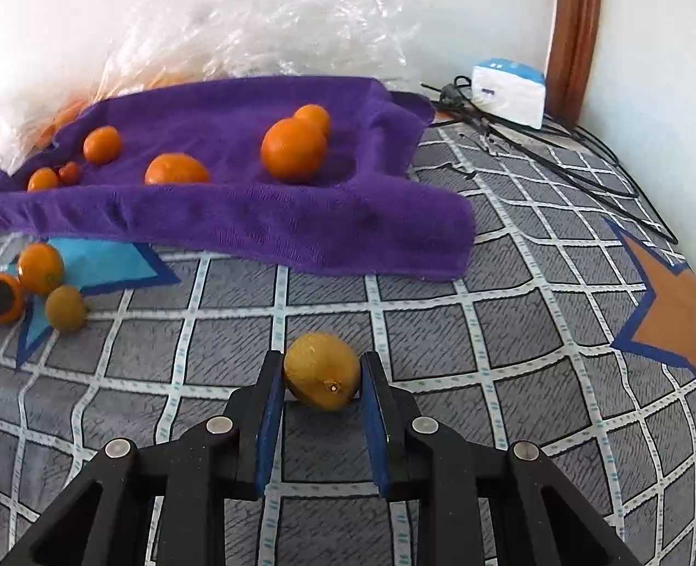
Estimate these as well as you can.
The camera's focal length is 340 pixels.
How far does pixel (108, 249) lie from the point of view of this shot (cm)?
About 17.2 cm.

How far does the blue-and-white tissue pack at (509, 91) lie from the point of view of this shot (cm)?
About 30.1 cm.

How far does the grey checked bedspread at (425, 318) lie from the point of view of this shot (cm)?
About 14.5 cm.

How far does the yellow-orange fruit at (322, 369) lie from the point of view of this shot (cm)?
About 10.3 cm.

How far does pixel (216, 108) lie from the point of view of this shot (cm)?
About 29.2 cm.

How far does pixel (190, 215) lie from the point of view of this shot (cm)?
About 15.7 cm.

